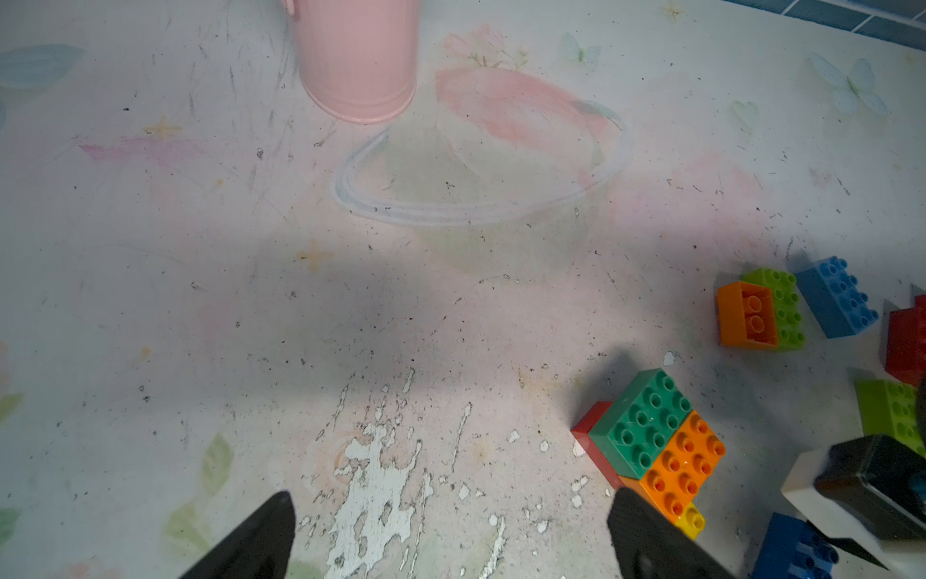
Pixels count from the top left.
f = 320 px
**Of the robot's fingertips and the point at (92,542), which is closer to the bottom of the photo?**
the point at (92,542)

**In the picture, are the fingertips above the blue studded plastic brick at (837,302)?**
no

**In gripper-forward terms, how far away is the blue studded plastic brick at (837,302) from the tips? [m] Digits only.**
0.194

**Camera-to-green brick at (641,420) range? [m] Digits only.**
0.205

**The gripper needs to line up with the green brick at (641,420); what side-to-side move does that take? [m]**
right: 0.120

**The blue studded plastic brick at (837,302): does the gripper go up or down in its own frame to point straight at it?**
down

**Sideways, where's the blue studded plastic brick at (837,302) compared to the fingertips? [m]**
right: 0.338

